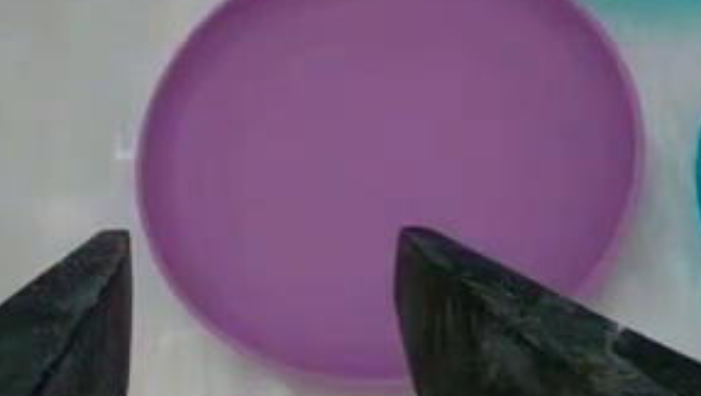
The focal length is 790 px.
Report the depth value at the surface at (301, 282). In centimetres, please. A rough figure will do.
32 centimetres
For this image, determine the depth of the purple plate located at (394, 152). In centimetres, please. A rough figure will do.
34 centimetres
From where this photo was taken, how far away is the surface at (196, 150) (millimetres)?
348 millimetres
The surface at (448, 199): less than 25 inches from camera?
yes
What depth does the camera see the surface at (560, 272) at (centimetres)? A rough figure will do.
31 centimetres
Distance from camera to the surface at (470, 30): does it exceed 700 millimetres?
no
